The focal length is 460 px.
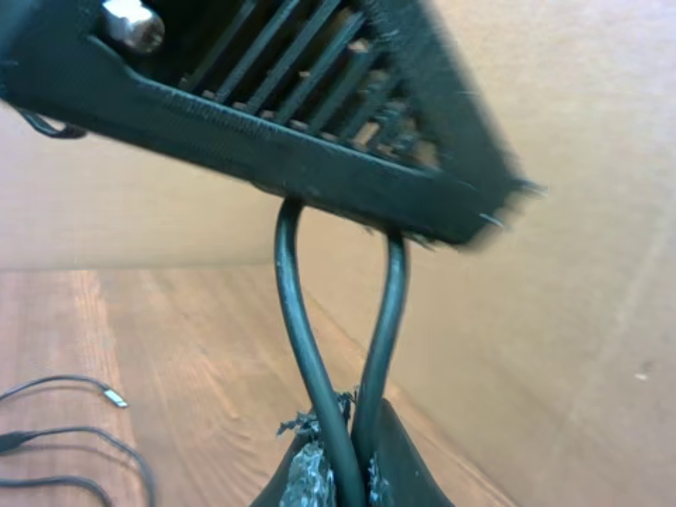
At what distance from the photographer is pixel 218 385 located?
0.643 meters

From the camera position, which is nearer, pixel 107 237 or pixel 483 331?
pixel 483 331

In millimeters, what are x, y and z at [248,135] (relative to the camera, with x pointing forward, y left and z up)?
(73, 14, 19)

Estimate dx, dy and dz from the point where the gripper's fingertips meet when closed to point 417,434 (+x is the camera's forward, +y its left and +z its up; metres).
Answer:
(0.526, -0.104, -0.213)

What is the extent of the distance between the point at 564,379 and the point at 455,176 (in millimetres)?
491

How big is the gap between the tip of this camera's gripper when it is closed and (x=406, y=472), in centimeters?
3.4

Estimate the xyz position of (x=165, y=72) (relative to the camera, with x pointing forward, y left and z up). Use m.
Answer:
(0.074, 0.027, 0.029)

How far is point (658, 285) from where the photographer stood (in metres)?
0.406

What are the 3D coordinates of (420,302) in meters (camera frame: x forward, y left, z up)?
(0.685, -0.125, -0.073)

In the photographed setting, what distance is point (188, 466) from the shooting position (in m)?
0.505

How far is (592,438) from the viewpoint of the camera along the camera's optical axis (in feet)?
1.503

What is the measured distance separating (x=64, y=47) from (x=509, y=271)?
545mm

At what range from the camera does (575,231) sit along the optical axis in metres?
0.476

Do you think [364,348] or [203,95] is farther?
[364,348]

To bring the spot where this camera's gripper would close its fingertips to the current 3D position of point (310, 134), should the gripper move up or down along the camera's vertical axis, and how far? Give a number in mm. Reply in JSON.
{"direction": "up", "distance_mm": 54}

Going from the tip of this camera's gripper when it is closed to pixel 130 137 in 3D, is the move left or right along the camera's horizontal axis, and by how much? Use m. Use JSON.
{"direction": "left", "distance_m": 0.037}

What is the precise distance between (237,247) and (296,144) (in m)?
0.998

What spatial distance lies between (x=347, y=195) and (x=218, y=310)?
2.628 ft

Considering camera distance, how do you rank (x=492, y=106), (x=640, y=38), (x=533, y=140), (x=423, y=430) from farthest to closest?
(x=423, y=430)
(x=492, y=106)
(x=533, y=140)
(x=640, y=38)

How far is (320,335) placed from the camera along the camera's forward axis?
2.709 ft

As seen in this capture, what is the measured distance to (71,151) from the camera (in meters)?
0.814

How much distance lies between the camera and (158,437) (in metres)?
0.536

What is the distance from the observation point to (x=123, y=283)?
2.854 ft

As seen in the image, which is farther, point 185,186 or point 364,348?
point 185,186

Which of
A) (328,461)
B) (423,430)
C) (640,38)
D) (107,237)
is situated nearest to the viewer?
(328,461)

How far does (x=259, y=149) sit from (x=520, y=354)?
53.3 centimetres

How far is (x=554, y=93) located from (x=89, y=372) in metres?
0.673
